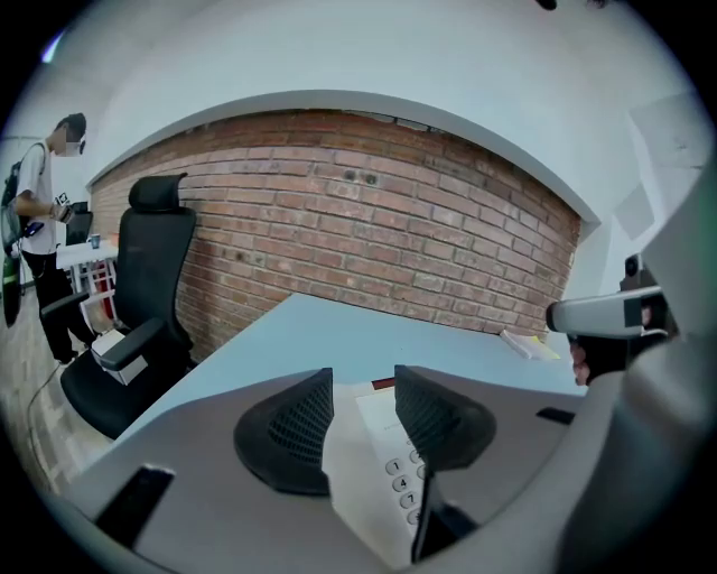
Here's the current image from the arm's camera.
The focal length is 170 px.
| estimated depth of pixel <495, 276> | 56 cm |
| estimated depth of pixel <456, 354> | 43 cm |
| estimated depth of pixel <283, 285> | 61 cm |
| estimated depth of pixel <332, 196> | 53 cm |
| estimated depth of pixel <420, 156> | 48 cm |
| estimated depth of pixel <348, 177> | 51 cm |
